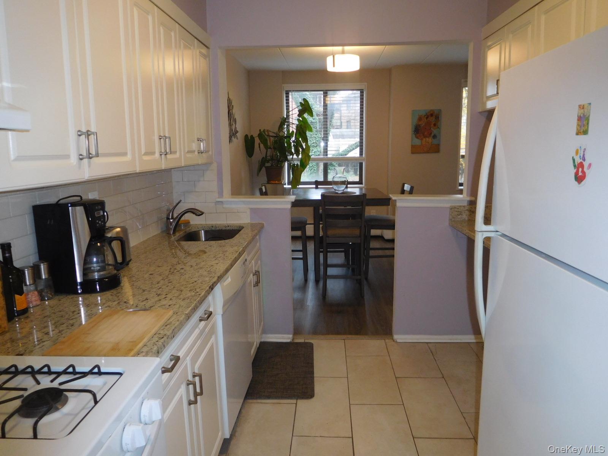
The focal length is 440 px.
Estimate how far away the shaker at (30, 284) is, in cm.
154.4
